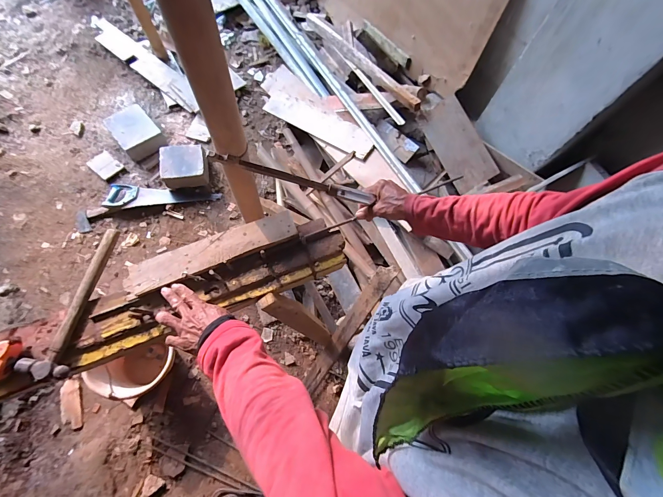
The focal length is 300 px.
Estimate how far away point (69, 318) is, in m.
0.534
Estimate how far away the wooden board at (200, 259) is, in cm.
57.9
